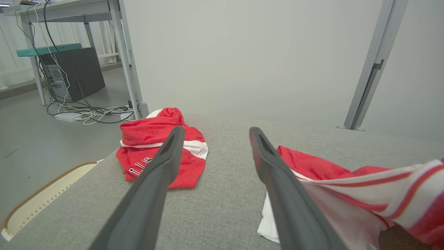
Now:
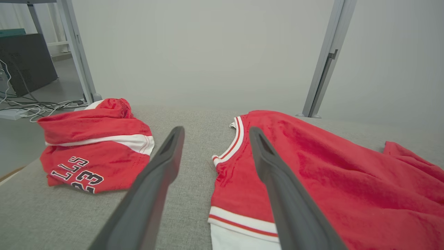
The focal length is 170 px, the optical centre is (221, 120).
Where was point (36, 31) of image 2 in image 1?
[89, 45]
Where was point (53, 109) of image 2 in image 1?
[103, 113]
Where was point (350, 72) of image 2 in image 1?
[397, 83]
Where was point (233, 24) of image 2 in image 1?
[273, 37]
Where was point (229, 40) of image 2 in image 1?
[267, 52]
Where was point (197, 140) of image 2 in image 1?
[245, 148]
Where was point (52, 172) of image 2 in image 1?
[130, 169]
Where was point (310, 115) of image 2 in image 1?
[352, 127]
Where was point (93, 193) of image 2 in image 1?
hidden
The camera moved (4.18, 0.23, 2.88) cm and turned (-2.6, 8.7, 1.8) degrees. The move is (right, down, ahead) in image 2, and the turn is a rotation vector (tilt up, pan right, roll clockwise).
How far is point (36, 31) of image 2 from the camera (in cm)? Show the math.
In image 1: (89, 45)
Lens distortion: too large to triangulate
Depth by eye: about 142.3 cm
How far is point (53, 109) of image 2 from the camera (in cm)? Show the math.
In image 1: (103, 113)
Lens distortion: too large to triangulate
Depth by eye: about 116.8 cm
